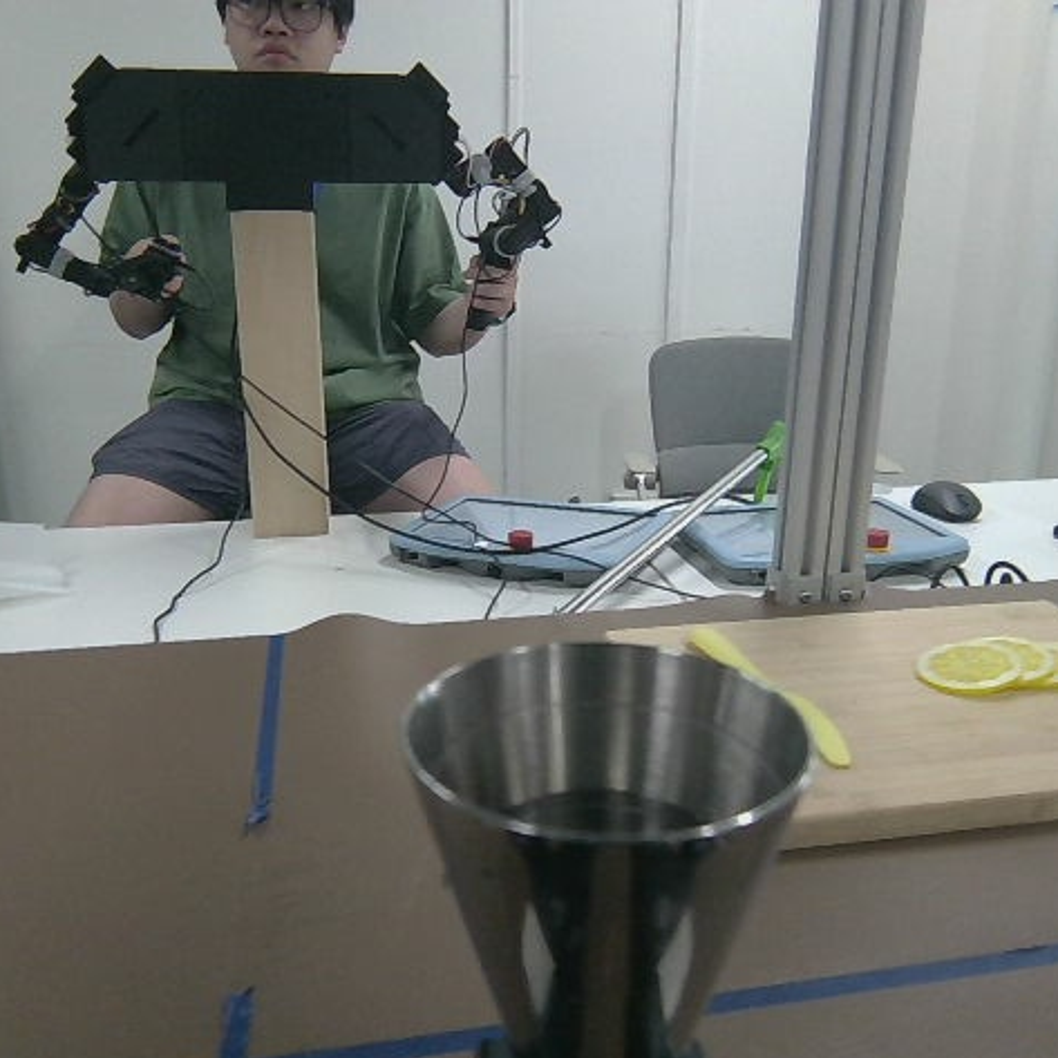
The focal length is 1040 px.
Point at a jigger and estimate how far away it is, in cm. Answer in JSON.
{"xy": [569, 893], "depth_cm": 15.9}
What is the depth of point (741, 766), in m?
0.194
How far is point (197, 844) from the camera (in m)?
0.483
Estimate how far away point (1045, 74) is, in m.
2.509
